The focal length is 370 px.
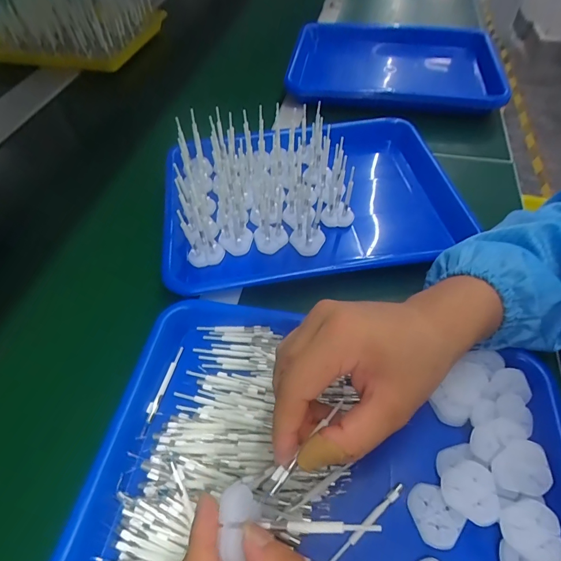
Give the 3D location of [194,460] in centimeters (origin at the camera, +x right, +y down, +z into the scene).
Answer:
(-6.3, 13.2, 26.9)

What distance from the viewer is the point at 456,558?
24.4 centimetres

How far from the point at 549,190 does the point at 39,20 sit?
6.157 ft

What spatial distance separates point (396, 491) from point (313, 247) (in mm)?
236

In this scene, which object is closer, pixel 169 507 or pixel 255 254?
pixel 169 507

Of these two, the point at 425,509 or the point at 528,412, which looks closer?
the point at 425,509

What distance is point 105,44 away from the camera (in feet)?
2.153

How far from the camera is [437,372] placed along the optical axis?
225mm

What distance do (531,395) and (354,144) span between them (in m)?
0.376

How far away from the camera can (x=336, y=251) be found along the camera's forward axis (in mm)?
410

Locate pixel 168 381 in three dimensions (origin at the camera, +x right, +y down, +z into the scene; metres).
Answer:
(-0.096, 0.086, 0.315)

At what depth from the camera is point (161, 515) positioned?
0.817 feet

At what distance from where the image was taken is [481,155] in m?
0.501

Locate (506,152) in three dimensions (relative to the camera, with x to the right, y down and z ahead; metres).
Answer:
(0.308, -0.175, 0.501)

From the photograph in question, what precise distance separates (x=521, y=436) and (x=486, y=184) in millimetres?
373

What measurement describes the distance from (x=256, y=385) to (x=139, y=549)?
0.432ft

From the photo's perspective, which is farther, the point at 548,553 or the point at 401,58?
the point at 401,58

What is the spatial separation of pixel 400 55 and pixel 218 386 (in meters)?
0.732

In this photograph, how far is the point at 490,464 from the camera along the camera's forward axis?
0.861 ft

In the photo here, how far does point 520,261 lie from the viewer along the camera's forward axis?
273mm

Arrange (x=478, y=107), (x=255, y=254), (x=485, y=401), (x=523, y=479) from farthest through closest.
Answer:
(x=478, y=107) > (x=255, y=254) > (x=485, y=401) > (x=523, y=479)

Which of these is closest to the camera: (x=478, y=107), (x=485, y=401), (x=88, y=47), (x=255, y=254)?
(x=485, y=401)

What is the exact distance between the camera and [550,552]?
231mm
